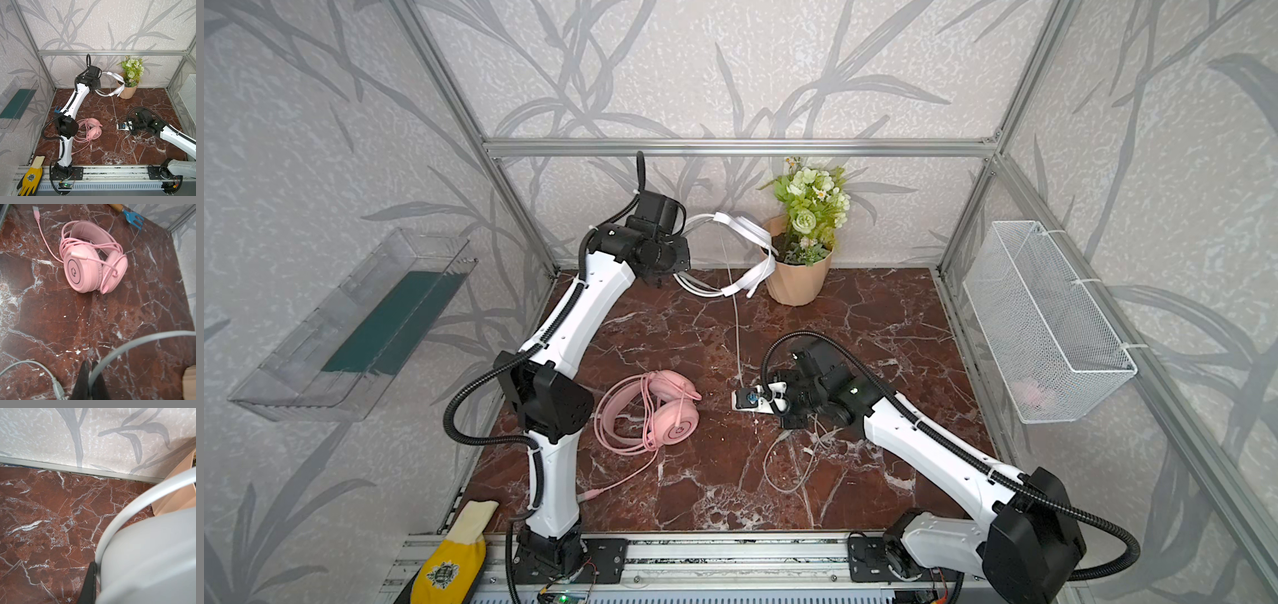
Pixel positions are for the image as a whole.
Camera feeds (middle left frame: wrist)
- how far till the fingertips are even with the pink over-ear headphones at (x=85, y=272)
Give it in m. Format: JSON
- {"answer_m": 0.159}
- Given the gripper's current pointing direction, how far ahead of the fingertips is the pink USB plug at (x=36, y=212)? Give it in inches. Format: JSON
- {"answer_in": 12.8}
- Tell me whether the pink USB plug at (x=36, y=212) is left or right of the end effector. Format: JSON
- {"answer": "left"}
